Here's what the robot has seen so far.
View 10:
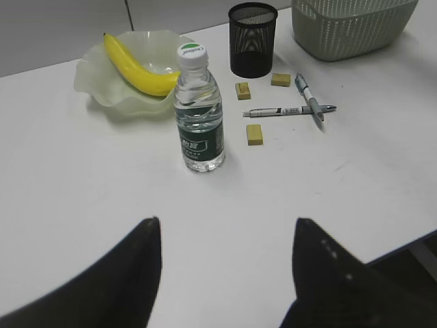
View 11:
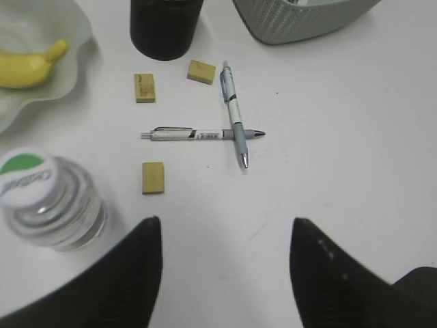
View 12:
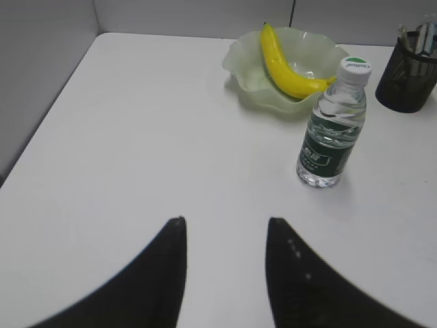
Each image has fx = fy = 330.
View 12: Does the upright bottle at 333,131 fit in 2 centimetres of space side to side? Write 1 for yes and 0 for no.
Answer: 0
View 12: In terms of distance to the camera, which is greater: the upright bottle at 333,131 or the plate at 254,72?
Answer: The plate
